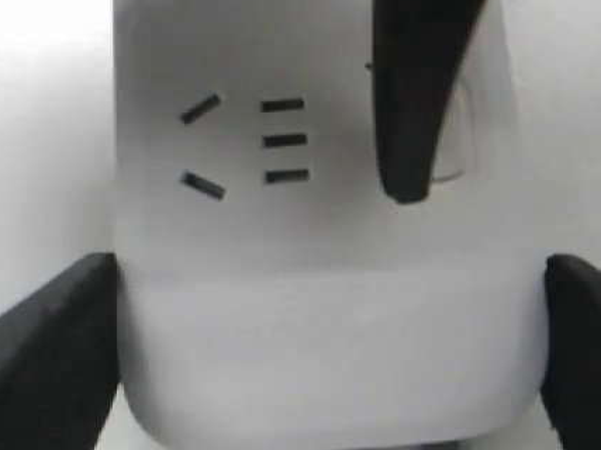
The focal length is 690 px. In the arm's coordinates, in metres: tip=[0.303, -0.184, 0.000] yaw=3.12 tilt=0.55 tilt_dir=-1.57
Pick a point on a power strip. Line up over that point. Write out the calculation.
Power strip: at (331, 322)
Where the gripper would land: (337, 333)
Offset right in the image ≈ -0.001 m
Offset up in the image ≈ 0.002 m
Image right, in the arm's axes = (cos(yaw), sin(yaw)) = (cos(3.12), sin(3.12)) = (-1.000, 0.022)
Image up, in the arm's axes = (-sin(yaw), cos(yaw)) = (-0.022, -1.000)
Move = offset right · image right + offset up · image up = -0.001 · (-1.000, 0.022) + 0.002 · (-0.022, -1.000) = (0.001, -0.002) m
New position = tip + move = (0.303, -0.184) + (0.001, -0.002) = (0.304, -0.186) m
Length of the move = √(0.001² + (-0.002)²) = 0.002 m
Lined up before moving (within 0.02 m)? 0.002 < 0.02, so yes
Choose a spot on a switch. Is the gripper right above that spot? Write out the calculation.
Switch: at (460, 144)
Where the gripper would land: (337, 333)
Offset right in the image ≈ 0.020 m
Offset up in the image ≈ 0.030 m
Image right, in the arm's axes = (cos(yaw), sin(yaw)) = (cos(3.12), sin(3.12)) = (-1.000, 0.022)
Image up, in the arm's axes = (-sin(yaw), cos(yaw)) = (-0.022, -1.000)
Move = offset right · image right + offset up · image up = 0.020 · (-1.000, 0.022) + 0.030 · (-0.022, -1.000) = (-0.021, -0.030) m
New position = tip + move = (0.303, -0.184) + (-0.021, -0.030) = (0.282, -0.214) m
Length of the move = √((-0.021)² + (-0.030)²) = 0.037 m
Lined up (within 0.02 m)? 0.037 ≥ 0.02, so no
